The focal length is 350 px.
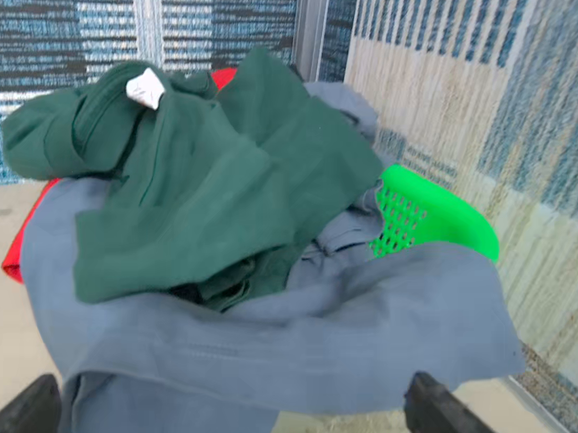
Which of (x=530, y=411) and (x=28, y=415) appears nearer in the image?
(x=28, y=415)

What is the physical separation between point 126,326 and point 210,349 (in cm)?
3.4

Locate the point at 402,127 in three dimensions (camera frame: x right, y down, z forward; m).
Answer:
(0.124, -0.095, 0.422)

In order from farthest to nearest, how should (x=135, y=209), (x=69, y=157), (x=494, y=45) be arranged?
1. (x=494, y=45)
2. (x=69, y=157)
3. (x=135, y=209)

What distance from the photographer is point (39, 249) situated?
172 millimetres

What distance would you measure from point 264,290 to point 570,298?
0.764ft

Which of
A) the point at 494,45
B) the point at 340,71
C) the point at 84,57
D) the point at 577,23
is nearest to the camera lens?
the point at 577,23

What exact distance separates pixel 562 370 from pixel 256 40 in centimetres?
48.1

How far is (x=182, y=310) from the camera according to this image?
0.494 feet

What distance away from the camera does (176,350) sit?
12.7 centimetres

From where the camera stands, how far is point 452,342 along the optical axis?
18.9 centimetres

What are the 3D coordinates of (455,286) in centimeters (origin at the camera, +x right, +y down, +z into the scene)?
(8.5, 3.4, 20.4)

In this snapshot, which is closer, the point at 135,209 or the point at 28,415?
the point at 28,415

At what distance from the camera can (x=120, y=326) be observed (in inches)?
5.19

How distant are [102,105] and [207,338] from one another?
0.494 feet

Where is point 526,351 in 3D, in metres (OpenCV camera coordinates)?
(0.199, 0.107, 0.344)

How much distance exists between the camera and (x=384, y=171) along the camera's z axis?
1.072 feet

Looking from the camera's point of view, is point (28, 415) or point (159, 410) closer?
point (28, 415)

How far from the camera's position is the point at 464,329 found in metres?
0.197

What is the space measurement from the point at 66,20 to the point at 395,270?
0.453 metres

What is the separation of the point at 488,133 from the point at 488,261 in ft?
0.513

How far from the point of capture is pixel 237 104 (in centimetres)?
29.2

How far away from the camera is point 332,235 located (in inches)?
12.42
